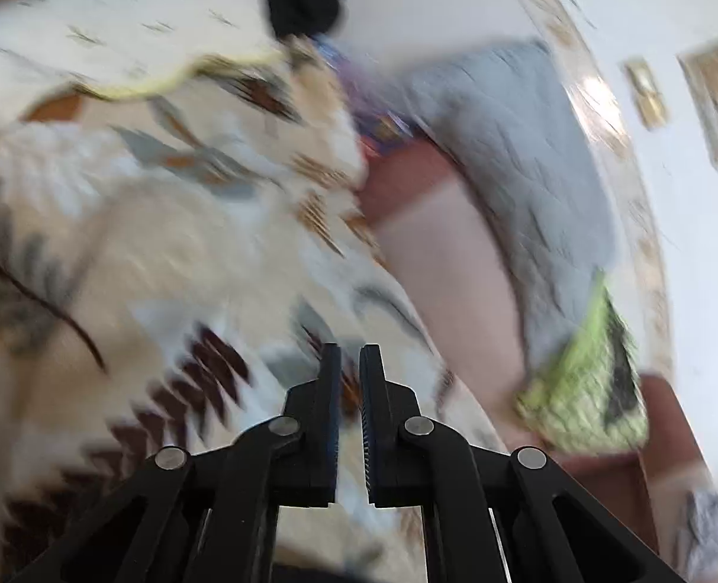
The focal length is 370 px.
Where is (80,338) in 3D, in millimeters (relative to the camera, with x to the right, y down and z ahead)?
(-104, 20, 107)

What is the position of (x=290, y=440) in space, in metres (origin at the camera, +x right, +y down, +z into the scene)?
(-0.015, 0.033, 0.075)

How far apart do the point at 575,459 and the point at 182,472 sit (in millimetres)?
1026

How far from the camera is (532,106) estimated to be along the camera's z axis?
51.6cm

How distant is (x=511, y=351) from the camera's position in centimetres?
65.3

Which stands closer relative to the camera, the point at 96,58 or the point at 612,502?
the point at 96,58

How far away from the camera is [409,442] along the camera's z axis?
7.7 centimetres

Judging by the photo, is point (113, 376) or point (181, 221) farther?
point (181, 221)

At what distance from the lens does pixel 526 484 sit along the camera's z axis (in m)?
0.062

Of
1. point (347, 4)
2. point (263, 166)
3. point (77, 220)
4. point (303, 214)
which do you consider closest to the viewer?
point (77, 220)

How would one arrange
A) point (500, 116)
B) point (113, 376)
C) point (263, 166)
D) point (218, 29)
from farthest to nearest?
1. point (500, 116)
2. point (263, 166)
3. point (218, 29)
4. point (113, 376)

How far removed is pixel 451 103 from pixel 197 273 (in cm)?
47.1

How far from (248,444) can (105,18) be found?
267 millimetres

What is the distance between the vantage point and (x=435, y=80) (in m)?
0.469

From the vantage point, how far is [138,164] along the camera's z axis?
19.3 centimetres

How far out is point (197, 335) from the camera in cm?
20.0

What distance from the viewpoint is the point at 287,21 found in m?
0.382

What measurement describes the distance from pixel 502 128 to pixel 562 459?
0.816 m

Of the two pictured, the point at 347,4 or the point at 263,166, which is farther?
the point at 347,4

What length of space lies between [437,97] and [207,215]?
1.455 feet

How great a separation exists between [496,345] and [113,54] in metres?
0.694

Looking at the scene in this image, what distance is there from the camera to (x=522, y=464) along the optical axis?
68 millimetres

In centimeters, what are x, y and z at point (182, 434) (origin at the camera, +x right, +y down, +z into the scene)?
(-9.3, 7.7, 16.7)
